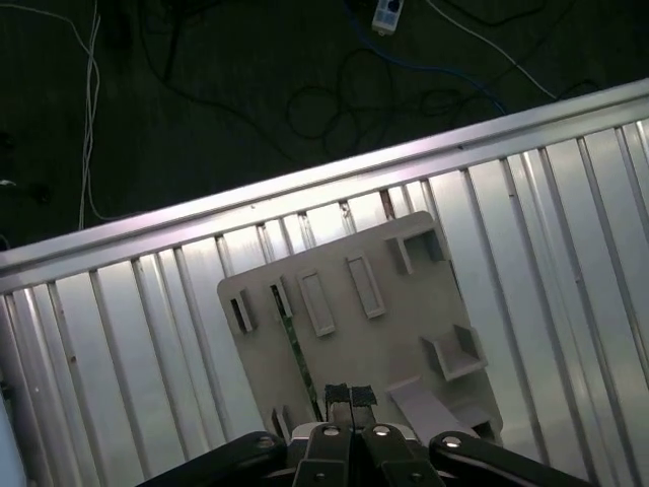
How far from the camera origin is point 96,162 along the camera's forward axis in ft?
3.855

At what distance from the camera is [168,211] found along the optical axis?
36.7cm

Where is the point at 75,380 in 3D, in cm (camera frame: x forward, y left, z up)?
(36.2, 22.7, -12.1)

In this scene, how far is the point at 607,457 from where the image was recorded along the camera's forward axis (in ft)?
1.226

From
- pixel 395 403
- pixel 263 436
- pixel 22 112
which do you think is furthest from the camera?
pixel 22 112

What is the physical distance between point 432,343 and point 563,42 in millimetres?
1336

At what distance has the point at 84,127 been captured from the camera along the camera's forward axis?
46.38 inches

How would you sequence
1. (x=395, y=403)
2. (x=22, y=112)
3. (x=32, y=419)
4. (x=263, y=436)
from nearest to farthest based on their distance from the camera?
(x=263, y=436) < (x=395, y=403) < (x=32, y=419) < (x=22, y=112)

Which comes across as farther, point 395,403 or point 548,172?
point 548,172

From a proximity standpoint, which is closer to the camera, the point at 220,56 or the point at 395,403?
the point at 395,403

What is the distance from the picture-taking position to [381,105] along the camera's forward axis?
120.9 cm

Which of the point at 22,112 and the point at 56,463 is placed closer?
the point at 56,463

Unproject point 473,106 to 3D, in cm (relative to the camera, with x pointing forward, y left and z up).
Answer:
(121.9, -45.5, 43.5)

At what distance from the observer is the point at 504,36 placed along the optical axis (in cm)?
123.2

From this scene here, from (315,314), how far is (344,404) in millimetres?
210

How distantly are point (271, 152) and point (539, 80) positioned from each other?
860mm

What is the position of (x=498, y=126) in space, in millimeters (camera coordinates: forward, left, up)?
(380, -166, 116)

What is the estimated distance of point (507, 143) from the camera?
14.99 inches

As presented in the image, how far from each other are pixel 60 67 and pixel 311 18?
0.766 meters

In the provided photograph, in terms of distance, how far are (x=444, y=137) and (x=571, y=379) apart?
0.259m

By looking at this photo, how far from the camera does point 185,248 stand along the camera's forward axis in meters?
0.368

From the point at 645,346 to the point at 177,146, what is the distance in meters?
1.162

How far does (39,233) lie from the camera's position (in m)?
1.162
